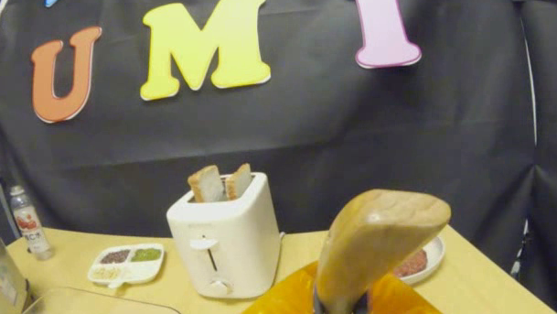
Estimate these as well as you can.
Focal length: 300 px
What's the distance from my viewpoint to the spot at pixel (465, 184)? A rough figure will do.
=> 66 centimetres
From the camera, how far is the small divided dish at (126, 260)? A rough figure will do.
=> 51 centimetres
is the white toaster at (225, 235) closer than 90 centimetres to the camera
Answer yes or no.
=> Yes
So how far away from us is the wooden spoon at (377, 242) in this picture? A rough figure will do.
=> 8 centimetres
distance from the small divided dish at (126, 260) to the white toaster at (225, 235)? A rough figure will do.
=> 31 centimetres
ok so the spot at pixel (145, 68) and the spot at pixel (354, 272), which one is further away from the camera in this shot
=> The spot at pixel (145, 68)
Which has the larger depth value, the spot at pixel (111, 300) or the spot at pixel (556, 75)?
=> The spot at pixel (556, 75)
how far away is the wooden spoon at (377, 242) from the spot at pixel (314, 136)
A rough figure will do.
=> 60 centimetres
